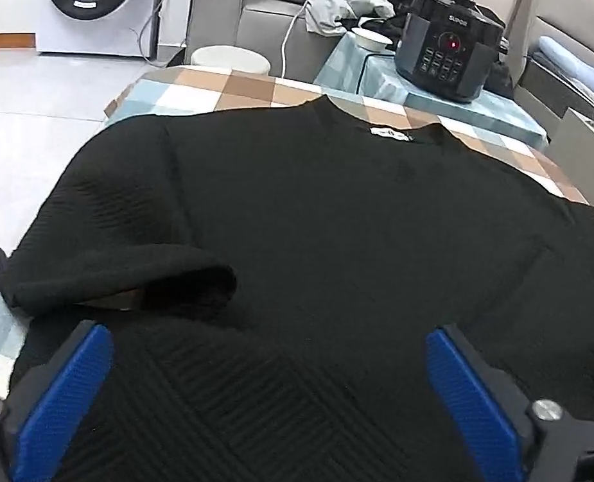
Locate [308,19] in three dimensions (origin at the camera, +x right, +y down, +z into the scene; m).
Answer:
(0.061, -0.905, 1.475)

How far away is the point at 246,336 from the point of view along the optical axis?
0.782ft

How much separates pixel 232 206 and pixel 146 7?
1.762m

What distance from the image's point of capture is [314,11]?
144.0 centimetres

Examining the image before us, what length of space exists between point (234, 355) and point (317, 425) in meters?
0.064

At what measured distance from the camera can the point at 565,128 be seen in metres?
0.970

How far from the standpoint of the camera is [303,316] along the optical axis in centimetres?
27.6

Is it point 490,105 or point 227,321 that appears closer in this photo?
point 227,321

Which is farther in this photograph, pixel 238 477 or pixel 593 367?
pixel 593 367

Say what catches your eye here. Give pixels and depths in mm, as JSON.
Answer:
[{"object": "black textured knit sweater", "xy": [341, 226], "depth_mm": 362}, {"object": "checked tablecloth", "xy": [214, 88], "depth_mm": 541}]

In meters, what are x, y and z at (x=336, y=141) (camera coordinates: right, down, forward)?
(0.048, -0.120, 0.477)

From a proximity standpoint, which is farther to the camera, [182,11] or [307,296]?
[182,11]

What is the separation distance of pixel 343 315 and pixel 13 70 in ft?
6.707

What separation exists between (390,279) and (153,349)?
0.200 metres

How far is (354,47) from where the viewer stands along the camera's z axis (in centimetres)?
129.6

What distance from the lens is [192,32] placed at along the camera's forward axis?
59.79 inches

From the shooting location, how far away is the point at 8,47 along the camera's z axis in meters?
1.624

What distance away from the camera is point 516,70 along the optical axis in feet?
8.671
